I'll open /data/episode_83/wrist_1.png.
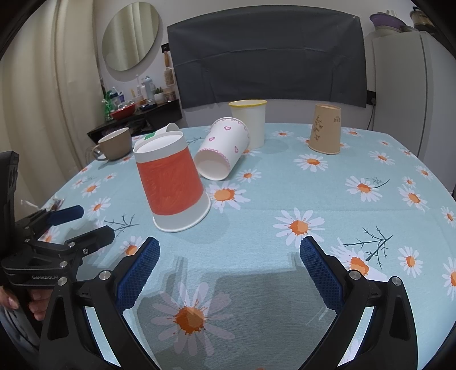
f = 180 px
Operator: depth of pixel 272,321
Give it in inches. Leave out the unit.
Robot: 3.8
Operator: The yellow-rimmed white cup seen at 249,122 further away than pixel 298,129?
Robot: nope
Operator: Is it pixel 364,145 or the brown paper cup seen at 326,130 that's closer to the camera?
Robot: brown paper cup seen at 326,130
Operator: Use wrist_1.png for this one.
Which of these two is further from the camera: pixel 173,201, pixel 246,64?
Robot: pixel 246,64
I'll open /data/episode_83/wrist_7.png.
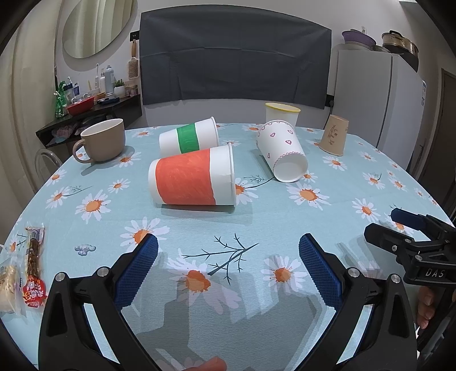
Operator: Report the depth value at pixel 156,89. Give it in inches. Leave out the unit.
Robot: 33.1
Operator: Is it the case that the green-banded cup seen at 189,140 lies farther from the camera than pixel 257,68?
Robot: nope
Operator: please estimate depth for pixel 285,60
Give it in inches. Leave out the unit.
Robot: 31.4
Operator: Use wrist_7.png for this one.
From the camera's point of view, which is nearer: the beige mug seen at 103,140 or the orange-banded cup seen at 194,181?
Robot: orange-banded cup
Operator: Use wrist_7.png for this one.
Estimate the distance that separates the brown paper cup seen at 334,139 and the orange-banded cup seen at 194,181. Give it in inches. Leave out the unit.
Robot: 13.8
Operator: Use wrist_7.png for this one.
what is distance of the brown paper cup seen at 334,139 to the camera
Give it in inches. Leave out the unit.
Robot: 13.6
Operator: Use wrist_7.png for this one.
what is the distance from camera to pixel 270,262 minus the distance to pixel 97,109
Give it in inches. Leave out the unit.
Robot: -18.5
